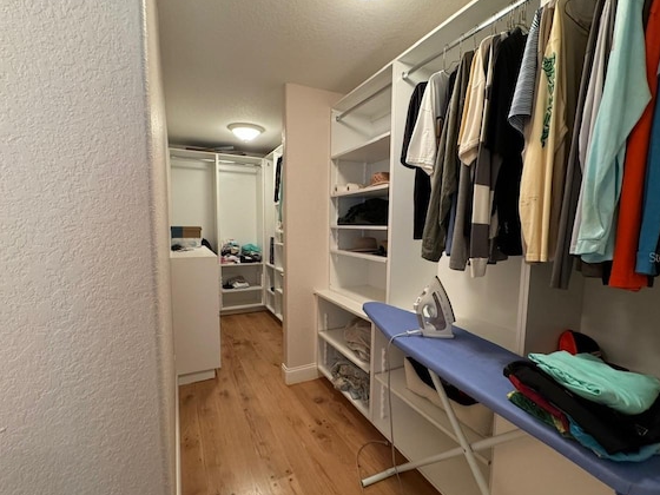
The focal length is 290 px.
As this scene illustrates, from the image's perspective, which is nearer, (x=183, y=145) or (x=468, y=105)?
(x=468, y=105)

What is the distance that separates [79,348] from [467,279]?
1608 millimetres

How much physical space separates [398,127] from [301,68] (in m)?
0.89

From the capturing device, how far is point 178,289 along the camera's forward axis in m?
2.15

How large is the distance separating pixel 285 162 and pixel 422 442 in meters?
1.99

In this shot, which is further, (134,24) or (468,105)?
(468,105)

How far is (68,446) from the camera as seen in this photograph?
630 millimetres

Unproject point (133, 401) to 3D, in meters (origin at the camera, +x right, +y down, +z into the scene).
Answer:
(-0.47, 0.37, 0.68)

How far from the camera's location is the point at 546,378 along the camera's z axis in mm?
651

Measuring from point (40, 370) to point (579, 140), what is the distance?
1.38 metres

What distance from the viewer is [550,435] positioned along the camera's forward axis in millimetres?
617

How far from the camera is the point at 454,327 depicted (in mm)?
1292

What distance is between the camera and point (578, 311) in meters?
1.13

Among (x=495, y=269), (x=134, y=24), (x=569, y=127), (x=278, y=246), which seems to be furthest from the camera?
(x=278, y=246)

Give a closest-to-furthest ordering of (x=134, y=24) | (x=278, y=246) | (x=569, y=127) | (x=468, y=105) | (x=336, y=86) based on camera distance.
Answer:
(x=134, y=24), (x=569, y=127), (x=468, y=105), (x=336, y=86), (x=278, y=246)

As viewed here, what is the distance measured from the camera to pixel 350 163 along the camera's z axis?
2373 millimetres

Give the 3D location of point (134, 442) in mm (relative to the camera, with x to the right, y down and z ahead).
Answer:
(-469, 469, 685)

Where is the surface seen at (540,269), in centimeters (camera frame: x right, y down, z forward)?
(72, 8, 101)

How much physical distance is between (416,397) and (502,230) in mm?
936

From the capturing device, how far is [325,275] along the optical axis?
2.40m

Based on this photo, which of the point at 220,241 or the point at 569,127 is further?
the point at 220,241

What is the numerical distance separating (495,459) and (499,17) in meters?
1.66

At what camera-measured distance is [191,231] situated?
312 cm
